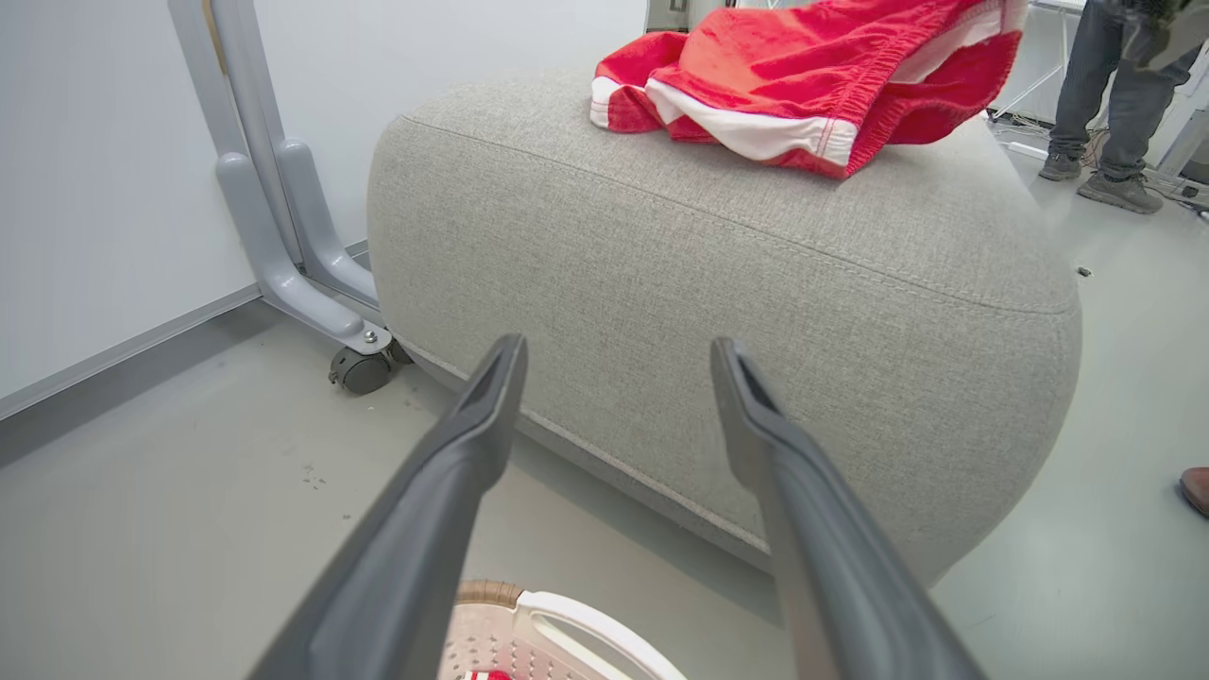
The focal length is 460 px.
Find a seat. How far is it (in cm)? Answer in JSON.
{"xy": [708, 283], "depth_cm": 27.0}
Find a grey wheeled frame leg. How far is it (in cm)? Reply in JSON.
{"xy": [257, 232], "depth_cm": 53.5}
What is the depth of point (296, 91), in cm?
52.6
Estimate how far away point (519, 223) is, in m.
0.32
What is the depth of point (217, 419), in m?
0.49
